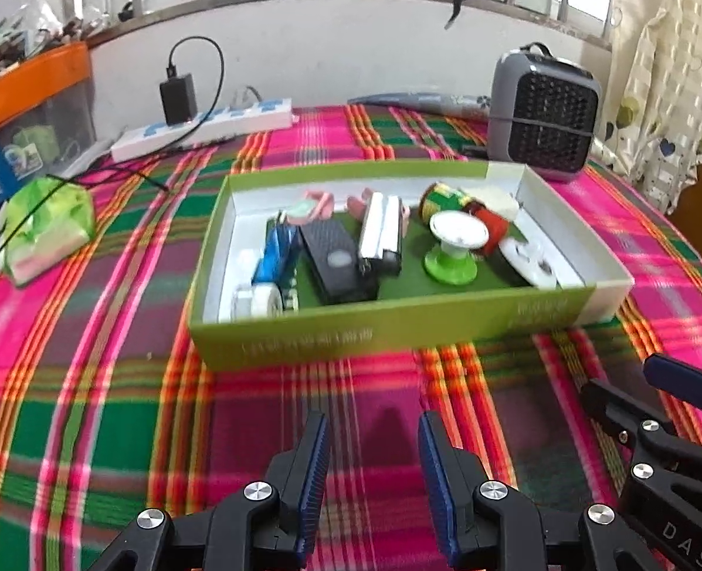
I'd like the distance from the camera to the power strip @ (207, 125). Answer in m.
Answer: Looks like 0.401 metres.
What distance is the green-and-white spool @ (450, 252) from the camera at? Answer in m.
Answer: It's about 0.200 metres away.
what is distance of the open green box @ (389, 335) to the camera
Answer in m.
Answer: Approximately 0.160 metres.
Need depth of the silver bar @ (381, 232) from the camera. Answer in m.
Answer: The camera is 0.191 metres from the silver bar @ (381, 232).
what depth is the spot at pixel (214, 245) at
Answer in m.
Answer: Depth: 0.199 metres.
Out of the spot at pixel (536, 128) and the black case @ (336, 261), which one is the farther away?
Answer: The spot at pixel (536, 128) is the more distant one.
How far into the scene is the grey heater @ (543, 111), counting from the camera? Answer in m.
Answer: It's roughly 0.275 metres from the lens.
